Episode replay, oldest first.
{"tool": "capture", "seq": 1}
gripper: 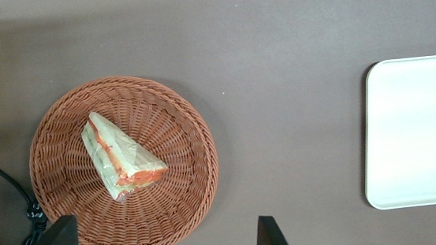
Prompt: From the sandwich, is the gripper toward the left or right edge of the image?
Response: Right.

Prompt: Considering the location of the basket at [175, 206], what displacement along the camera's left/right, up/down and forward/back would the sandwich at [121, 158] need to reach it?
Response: 6.6 cm to the right, 9.5 cm down, 11.3 cm forward.

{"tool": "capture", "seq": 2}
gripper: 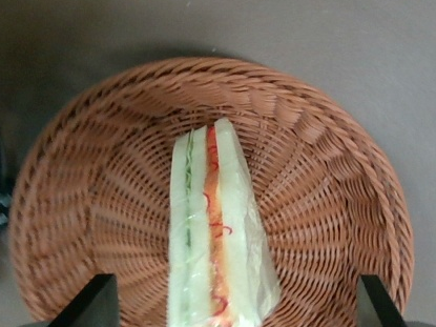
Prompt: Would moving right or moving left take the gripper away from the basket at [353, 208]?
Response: Left.

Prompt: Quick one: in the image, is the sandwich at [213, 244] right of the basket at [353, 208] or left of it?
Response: Left.

